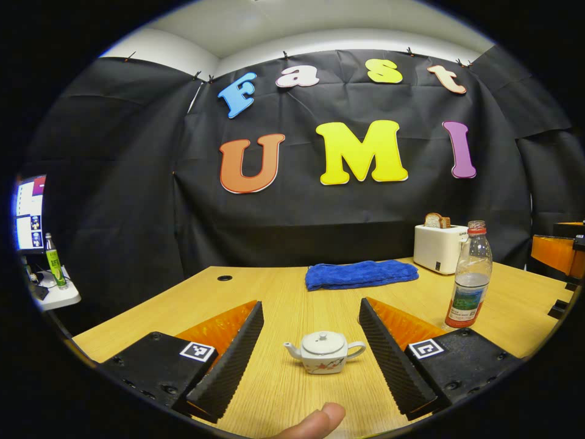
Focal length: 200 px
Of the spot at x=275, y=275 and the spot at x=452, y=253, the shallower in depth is the spot at x=452, y=253.
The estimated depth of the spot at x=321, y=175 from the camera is 706 mm.
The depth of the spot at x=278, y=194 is 741 mm.
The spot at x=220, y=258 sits 818 mm from the camera.
